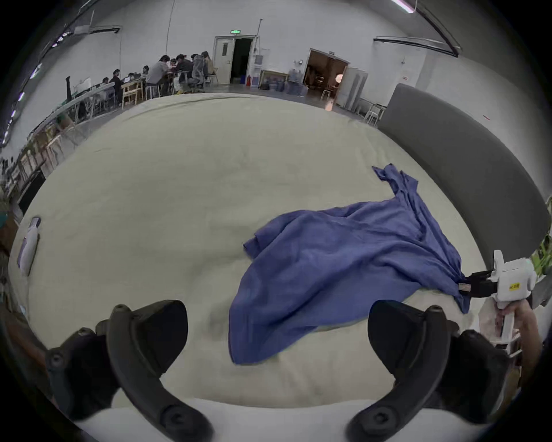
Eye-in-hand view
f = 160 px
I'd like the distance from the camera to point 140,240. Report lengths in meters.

0.183 meters

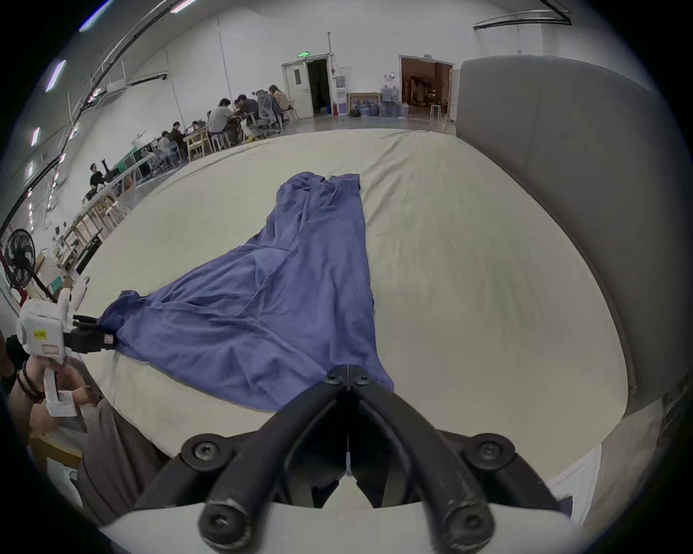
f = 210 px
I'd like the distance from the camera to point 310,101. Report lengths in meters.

4.833 meters

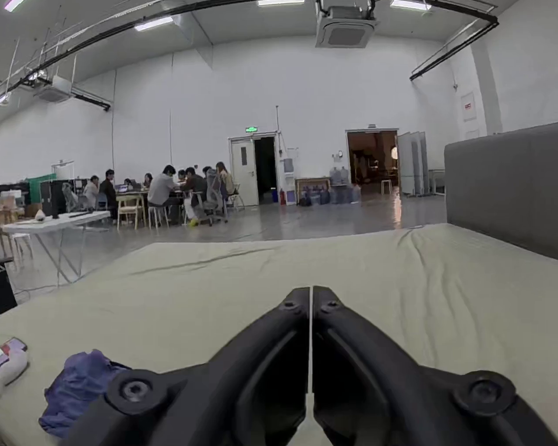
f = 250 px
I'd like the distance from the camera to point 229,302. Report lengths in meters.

0.773 meters

